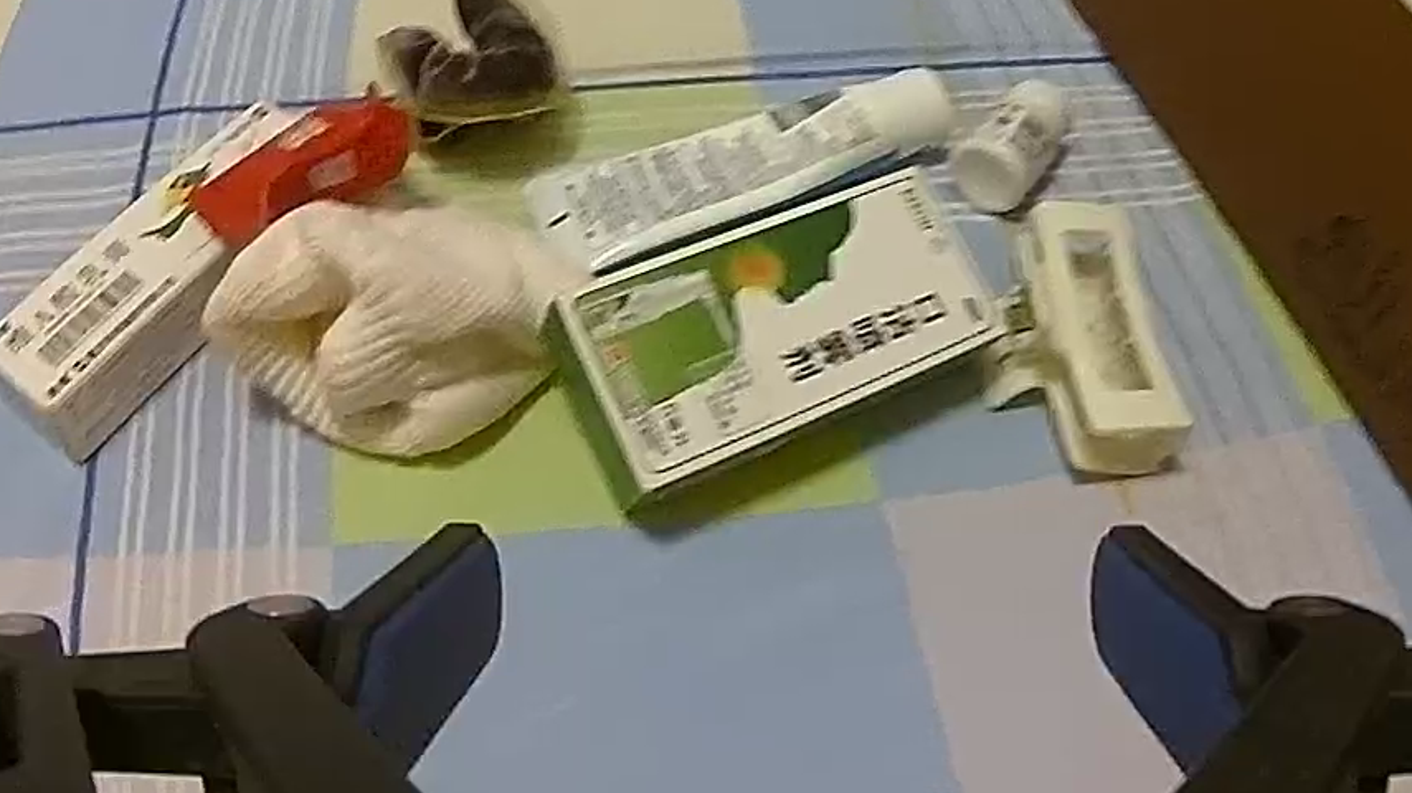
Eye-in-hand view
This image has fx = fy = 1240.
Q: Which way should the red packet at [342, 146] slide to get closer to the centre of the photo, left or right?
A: Right
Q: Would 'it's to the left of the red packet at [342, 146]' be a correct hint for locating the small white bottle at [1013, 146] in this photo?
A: No
